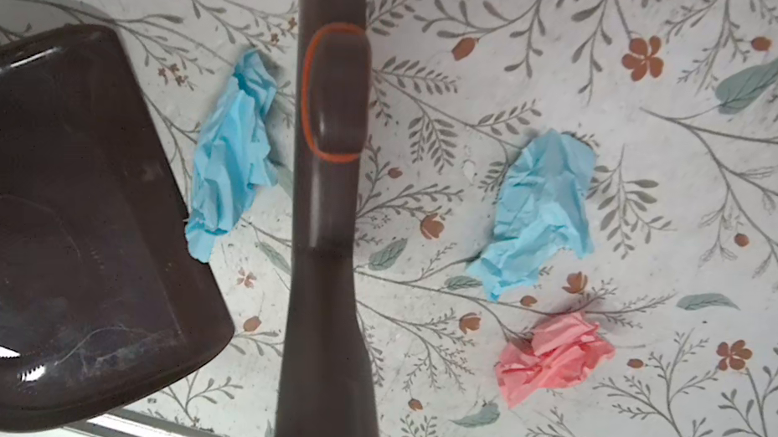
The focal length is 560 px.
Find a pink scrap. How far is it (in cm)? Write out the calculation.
Pixel: (552, 363)
Edges: (499, 391), (599, 327)
Size in pixels = √((599 - 499)² + (391 - 327)²) = 119 px
Physical size ≈ 5.9 cm
Depth = focal length × physical size / size in pixels = 560 × 5.9 / 119 = 27.8 cm
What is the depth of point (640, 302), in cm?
29.4
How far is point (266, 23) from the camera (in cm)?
25.2
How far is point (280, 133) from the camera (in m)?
0.27
